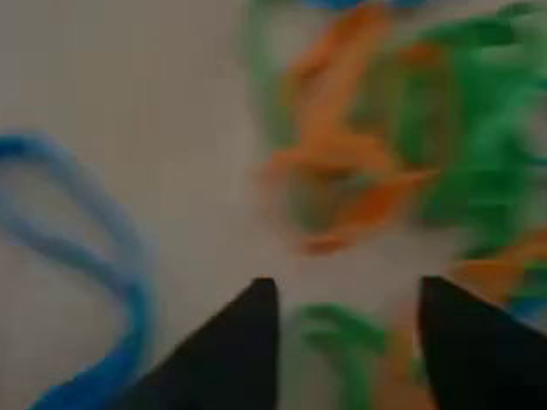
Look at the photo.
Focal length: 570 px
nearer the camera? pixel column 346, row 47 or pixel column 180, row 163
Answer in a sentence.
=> Of pixel column 346, row 47 and pixel column 180, row 163, the lower depth value goes to pixel column 180, row 163.
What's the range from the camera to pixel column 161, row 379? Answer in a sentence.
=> The distance from the camera to pixel column 161, row 379 comes out to 67 millimetres.
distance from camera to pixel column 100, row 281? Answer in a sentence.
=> Pixel column 100, row 281 lies at roughly 126 millimetres from the camera.
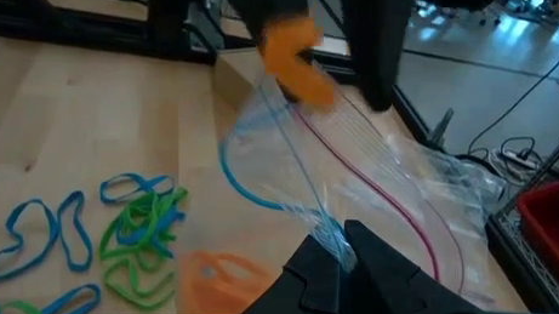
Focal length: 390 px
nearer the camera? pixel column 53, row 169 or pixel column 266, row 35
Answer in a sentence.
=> Of pixel column 53, row 169 and pixel column 266, row 35, the lower depth value goes to pixel column 266, row 35.
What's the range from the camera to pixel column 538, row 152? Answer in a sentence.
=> The distance from the camera to pixel column 538, row 152 comes out to 2286 millimetres.
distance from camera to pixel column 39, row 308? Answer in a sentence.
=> Pixel column 39, row 308 lies at roughly 279 millimetres from the camera.
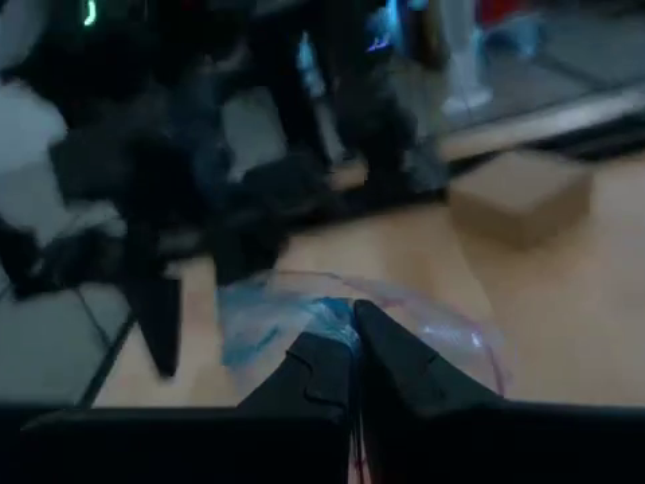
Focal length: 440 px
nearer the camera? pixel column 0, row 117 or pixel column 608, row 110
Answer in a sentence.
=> Of pixel column 0, row 117 and pixel column 608, row 110, the lower depth value goes to pixel column 608, row 110.
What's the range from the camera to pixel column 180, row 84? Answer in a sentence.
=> The distance from the camera to pixel column 180, row 84 comes out to 270 millimetres.
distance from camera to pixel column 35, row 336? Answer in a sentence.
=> Pixel column 35, row 336 lies at roughly 1995 millimetres from the camera.
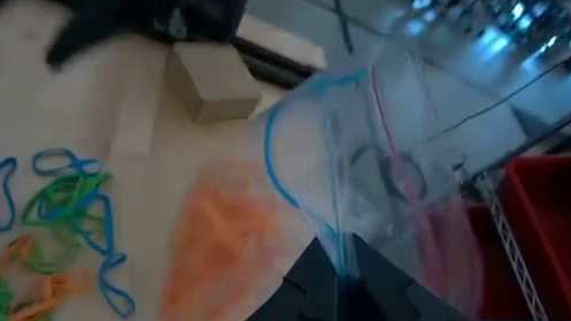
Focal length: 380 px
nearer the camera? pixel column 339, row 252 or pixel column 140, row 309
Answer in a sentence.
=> Of pixel column 339, row 252 and pixel column 140, row 309, the lower depth value goes to pixel column 339, row 252.
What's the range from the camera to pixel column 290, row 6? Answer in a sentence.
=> The distance from the camera to pixel column 290, row 6 comes out to 2597 millimetres.
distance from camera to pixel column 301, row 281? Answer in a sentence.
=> Pixel column 301, row 281 lies at roughly 71 millimetres from the camera.
